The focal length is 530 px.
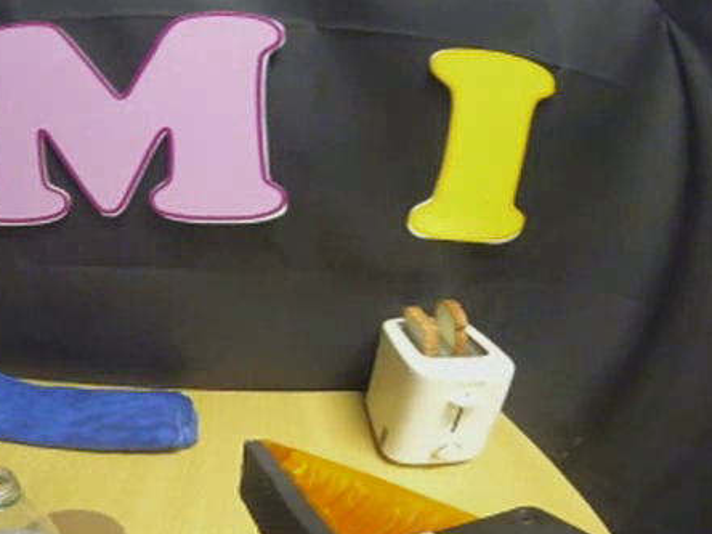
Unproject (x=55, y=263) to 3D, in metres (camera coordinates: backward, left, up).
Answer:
(-0.580, 0.370, 0.009)

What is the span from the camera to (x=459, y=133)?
0.662m

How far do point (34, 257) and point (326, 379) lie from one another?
1.467 ft

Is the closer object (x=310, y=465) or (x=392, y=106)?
(x=310, y=465)

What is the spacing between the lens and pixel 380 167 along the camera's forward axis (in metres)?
0.660

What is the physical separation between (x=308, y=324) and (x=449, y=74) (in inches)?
16.24

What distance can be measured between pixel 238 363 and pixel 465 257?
358mm

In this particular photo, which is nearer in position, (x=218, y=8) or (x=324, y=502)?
(x=324, y=502)

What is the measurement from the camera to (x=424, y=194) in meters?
0.686

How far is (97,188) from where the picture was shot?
562 millimetres

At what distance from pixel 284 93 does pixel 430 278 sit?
1.079 feet

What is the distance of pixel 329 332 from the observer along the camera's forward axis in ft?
2.366

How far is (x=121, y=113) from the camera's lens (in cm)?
54.2

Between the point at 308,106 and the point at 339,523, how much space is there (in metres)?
0.575

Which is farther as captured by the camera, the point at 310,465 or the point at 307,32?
the point at 307,32

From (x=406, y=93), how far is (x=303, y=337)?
0.381 meters

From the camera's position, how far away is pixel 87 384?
2.154 ft

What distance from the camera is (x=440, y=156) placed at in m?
0.672

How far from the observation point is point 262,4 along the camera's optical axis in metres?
0.542

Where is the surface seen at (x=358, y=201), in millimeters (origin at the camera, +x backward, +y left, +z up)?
(-666, -6, 92)

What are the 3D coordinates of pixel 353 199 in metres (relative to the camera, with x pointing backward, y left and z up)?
(-0.663, 0.000, 0.094)
